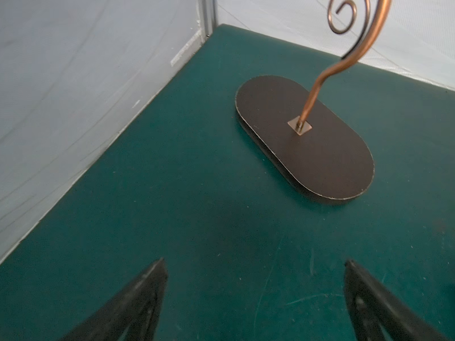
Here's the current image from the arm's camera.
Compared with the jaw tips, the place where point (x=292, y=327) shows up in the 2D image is lower.
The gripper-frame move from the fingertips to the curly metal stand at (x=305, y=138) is 6.4 cm right, 0.5 cm up and 17.2 cm forward.
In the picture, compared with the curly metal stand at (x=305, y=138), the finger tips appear lower.
